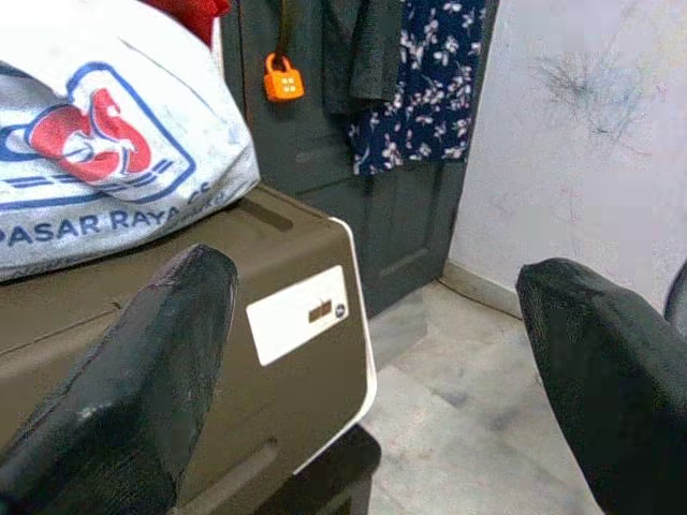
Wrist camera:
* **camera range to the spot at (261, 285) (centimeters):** 33.6
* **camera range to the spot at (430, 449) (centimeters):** 99.4
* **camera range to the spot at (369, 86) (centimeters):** 80.9
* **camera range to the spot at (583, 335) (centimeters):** 7.5
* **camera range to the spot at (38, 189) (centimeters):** 29.9
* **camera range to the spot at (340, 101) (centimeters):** 89.3
